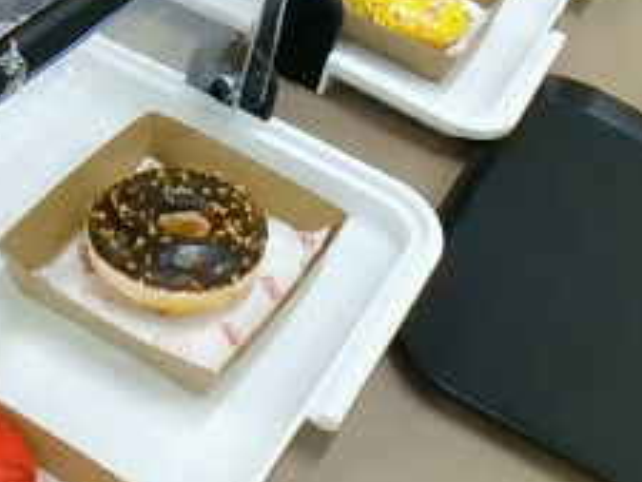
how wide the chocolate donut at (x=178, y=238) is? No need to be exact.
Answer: About 9cm
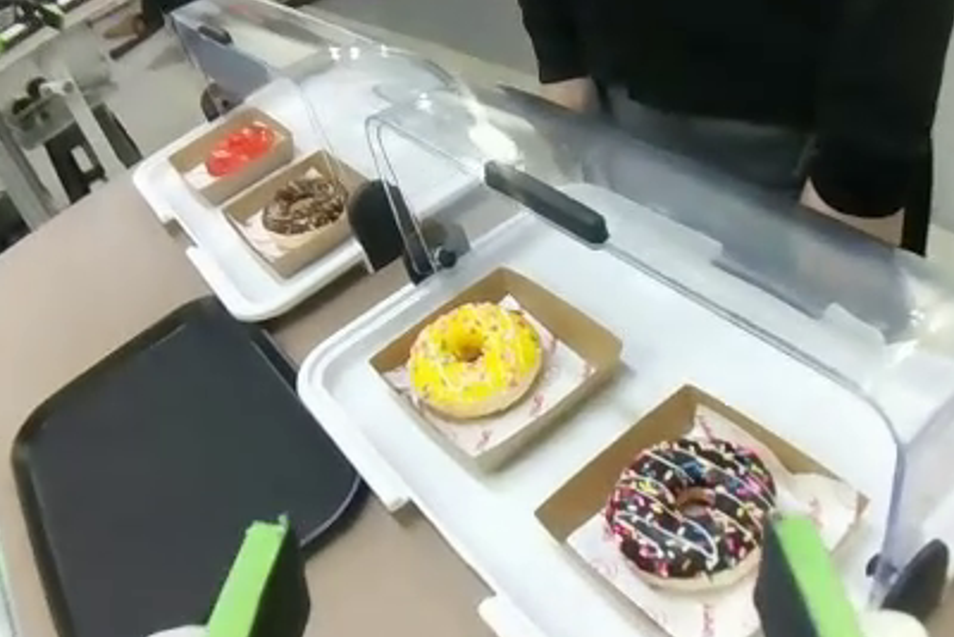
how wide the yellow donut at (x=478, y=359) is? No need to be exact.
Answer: About 9cm
